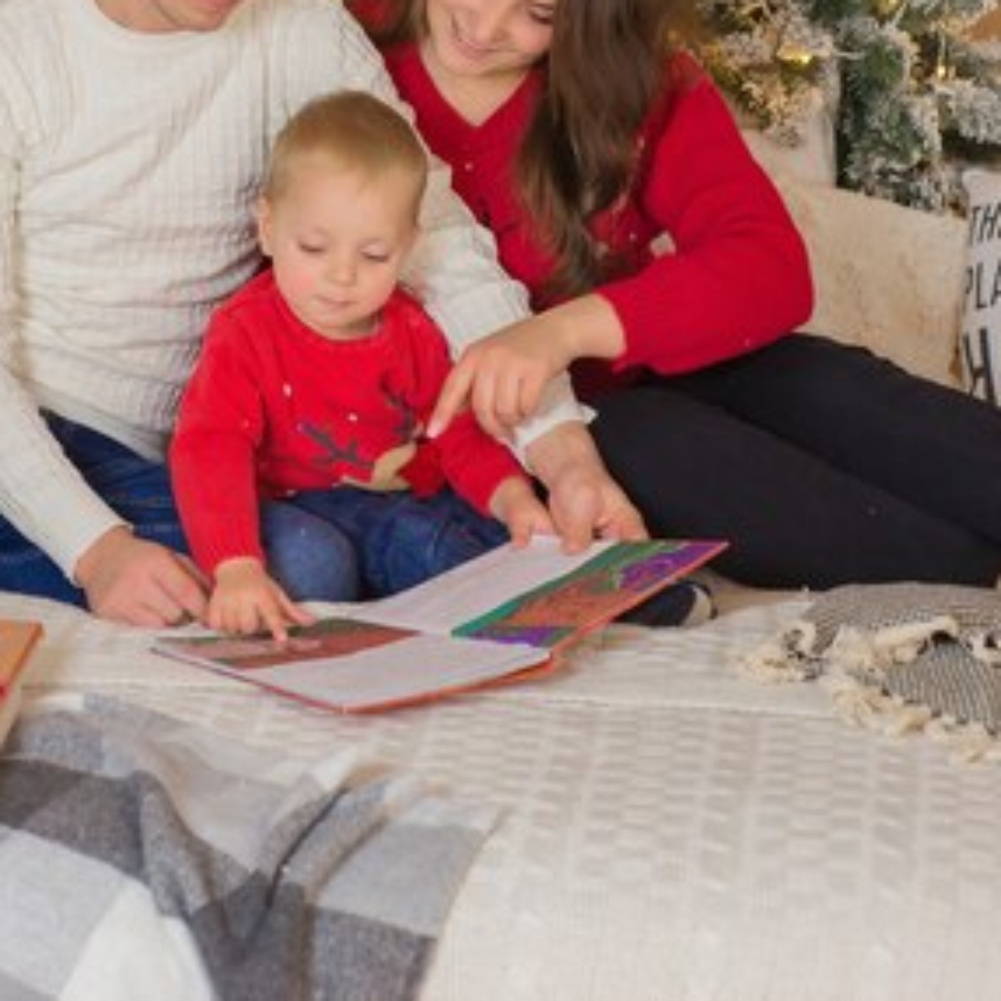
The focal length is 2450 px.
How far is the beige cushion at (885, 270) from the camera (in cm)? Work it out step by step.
Endpoints: (781, 181), (956, 385)
Physical size: about 28.1 cm
Size in pixels = sqrt((956 - 781)^2 + (385 - 181)^2) = 269 px
Depth = focal length * physical size / size in pixels = 2450 * 28.1 / 269 = 255.9 cm
